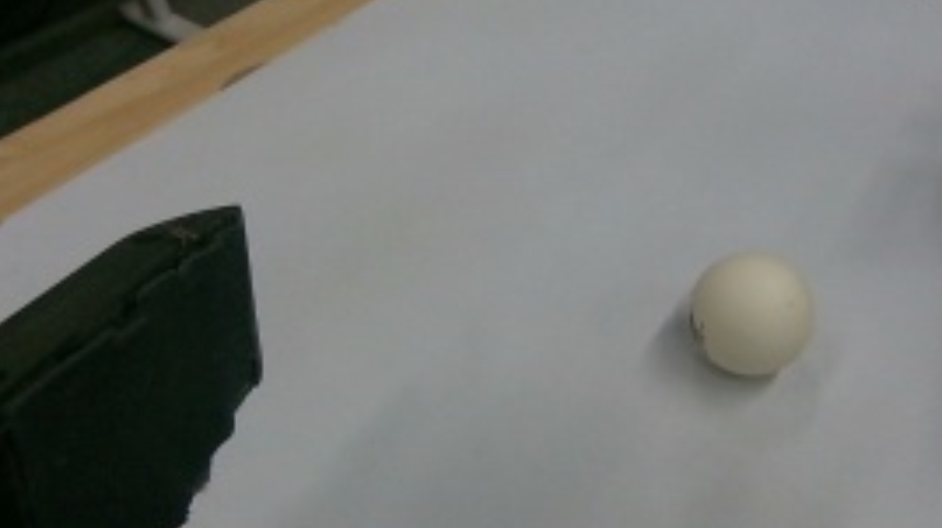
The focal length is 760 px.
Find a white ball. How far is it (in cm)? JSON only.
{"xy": [751, 295], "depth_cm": 23.4}
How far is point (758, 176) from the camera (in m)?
0.331
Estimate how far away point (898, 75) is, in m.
0.387
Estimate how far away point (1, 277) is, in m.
0.299
